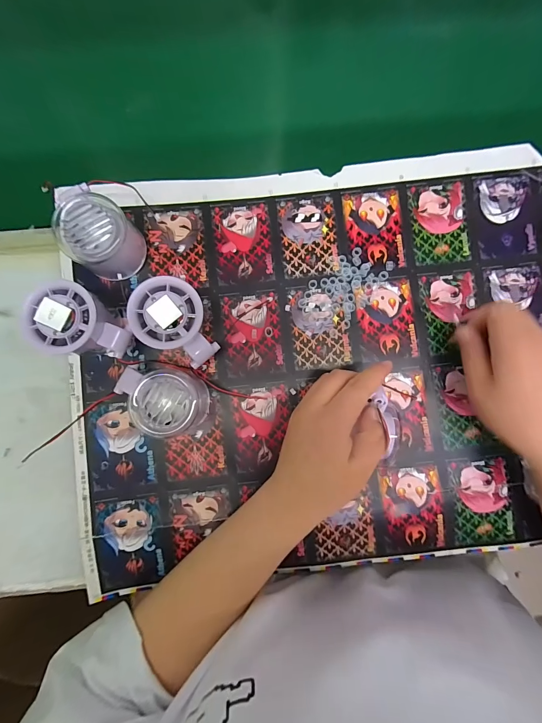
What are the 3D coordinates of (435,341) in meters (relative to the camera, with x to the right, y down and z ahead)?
(0.163, -0.020, 0.311)

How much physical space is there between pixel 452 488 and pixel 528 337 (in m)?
0.154

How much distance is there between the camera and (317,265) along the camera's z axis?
0.316 meters

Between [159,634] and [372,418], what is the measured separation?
0.765ft

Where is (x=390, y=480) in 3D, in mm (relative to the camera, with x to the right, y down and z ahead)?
(115, 114, 300)

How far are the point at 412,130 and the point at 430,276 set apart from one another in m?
0.451

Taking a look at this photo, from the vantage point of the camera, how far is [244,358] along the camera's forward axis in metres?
0.309

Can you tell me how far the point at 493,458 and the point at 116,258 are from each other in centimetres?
40.3

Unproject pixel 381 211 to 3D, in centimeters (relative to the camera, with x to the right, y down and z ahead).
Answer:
(11.2, -15.3, 32.0)

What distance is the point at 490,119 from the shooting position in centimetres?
51.7

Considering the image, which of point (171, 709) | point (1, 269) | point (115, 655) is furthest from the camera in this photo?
point (1, 269)

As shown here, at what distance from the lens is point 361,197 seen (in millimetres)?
320

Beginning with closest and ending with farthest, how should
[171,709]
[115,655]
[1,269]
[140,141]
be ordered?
[171,709] → [115,655] → [1,269] → [140,141]

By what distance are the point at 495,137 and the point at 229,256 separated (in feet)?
1.765

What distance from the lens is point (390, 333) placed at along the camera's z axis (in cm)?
31.3

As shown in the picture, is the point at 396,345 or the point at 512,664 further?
the point at 396,345

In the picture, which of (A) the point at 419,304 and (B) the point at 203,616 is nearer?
(B) the point at 203,616

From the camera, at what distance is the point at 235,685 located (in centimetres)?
18.3

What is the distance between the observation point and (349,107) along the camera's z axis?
0.611 meters

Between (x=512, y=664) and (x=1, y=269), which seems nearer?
(x=512, y=664)

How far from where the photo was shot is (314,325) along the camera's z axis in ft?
1.023

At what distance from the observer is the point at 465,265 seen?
0.319 m

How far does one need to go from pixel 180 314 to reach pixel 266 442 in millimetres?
144
